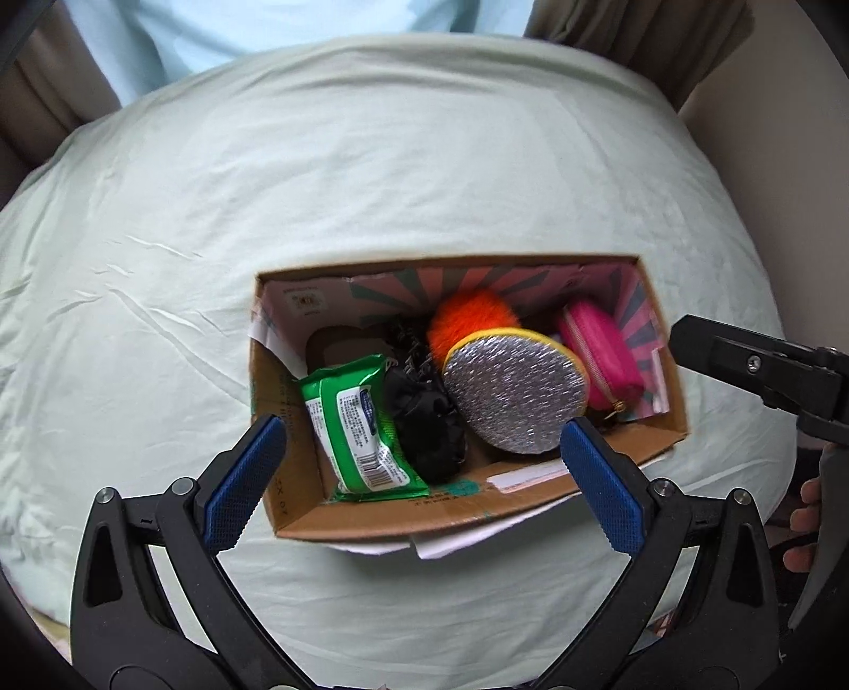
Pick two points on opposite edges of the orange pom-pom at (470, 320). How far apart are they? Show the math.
Real size ≈ 6.1 cm
Edges: (429, 342), (505, 302)
Size in the image = √((505 - 429)² + (342 - 302)²) = 86 px
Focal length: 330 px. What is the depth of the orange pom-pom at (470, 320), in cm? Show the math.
Distance from the camera = focal length × real size / size in the image = 330 × 6.1 / 86 = 23.4 cm
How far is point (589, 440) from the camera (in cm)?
9.1
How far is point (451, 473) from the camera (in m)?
0.216
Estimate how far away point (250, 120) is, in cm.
33.5
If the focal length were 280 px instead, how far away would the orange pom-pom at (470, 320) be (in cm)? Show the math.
Distance from the camera = focal length × real size / size in the image = 280 × 6.1 / 86 = 19.9 cm
